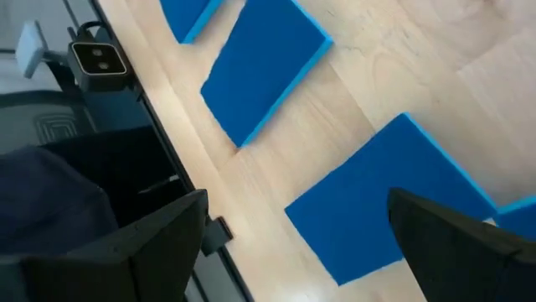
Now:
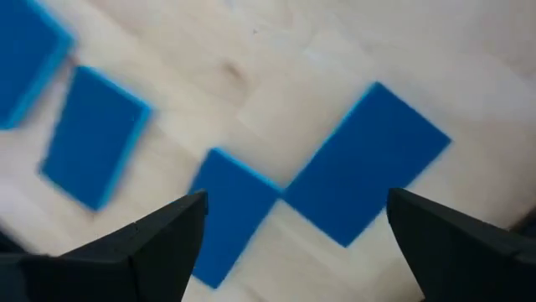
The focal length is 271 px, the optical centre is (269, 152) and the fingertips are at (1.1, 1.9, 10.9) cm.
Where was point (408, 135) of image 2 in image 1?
out of view
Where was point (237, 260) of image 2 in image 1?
[368, 274]
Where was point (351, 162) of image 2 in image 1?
out of view
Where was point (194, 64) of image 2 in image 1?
out of view
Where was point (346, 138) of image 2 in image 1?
out of view
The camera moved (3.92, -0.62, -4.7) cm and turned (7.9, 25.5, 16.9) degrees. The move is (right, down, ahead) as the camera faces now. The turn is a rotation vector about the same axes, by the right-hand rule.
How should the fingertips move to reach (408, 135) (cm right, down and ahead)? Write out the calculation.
In image 1: out of view, so can't triangulate
Estimated depth ≈ 18.0 cm
Right of the camera = (x − centre x) × depth / focal length = (408 − 269) × 18.0 / 271 = 9.2 cm
Down from the camera = (y − centre y) × depth / focal length = (135 − 152) × 18.0 / 271 = -1.1 cm
From the fingertips = (right, down, depth) − fingertips = (9.2, -1.1, 18.0) − (1.1, 1.9, 10.9) = (8.1, -3.0, 7.1) cm
Would closing now pinch that exact spot? no
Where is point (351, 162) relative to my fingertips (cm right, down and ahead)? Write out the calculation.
In image 1: out of view, so can't triangulate
Estimated depth ≈ 18.8 cm
Right of the camera = (x − centre x) × depth / focal length = (351 − 269) × 18.8 / 271 = 5.7 cm
Down from the camera = (y − centre y) × depth / focal length = (162 − 152) × 18.8 / 271 = 0.7 cm
From the fingertips = (right, down, depth) − fingertips = (5.7, 0.7, 18.8) − (1.1, 1.9, 10.9) = (4.6, -1.2, 7.9) cm
Would closing now pinch that exact spot? no
